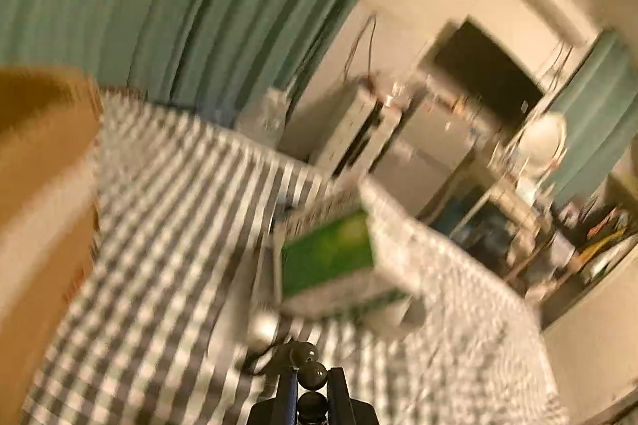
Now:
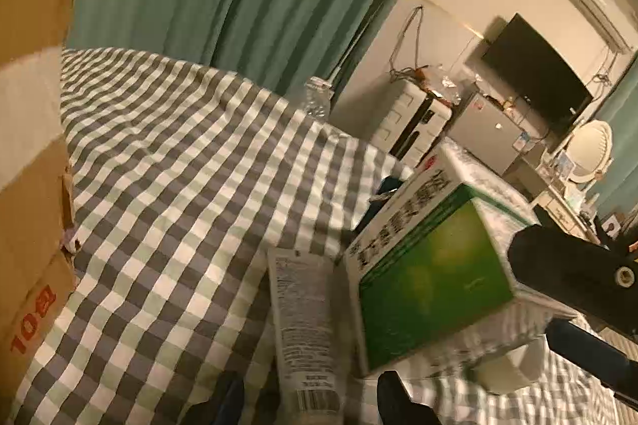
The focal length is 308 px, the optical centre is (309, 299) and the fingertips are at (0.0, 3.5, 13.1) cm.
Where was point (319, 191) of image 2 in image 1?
[247, 201]
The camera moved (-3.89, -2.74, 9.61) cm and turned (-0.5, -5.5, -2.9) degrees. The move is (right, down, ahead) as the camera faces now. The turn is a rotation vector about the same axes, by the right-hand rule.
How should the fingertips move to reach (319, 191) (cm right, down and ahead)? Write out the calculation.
In image 1: (247, 201)
Lens distortion: too large to triangulate
Depth by eye ≈ 21.4 cm
Right of the camera ≈ 0.7 cm
Down from the camera ≈ -7.8 cm
Offset = (right, down, depth) - fingertips = (0.7, -7.8, 21.4) - (0.0, 3.5, 13.1) = (0.7, -11.3, 8.3) cm
Between the fingers? no
